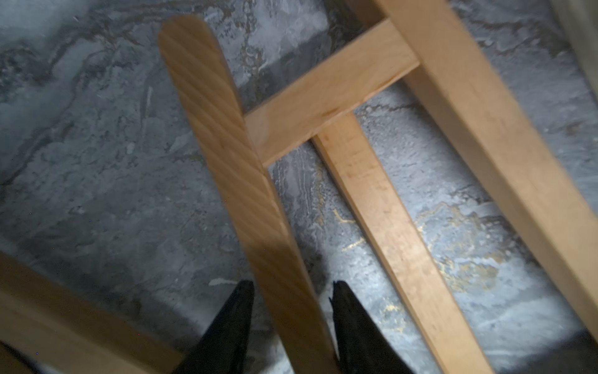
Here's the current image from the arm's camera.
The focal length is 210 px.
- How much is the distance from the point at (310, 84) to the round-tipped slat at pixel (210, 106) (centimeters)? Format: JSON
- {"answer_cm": 3.7}
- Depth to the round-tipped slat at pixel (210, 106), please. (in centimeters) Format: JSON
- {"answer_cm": 7.5}
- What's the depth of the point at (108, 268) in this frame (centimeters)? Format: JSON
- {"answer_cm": 10.7}
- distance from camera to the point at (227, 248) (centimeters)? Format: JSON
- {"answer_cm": 10.6}
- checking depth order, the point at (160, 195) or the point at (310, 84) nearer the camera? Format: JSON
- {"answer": "point at (310, 84)"}
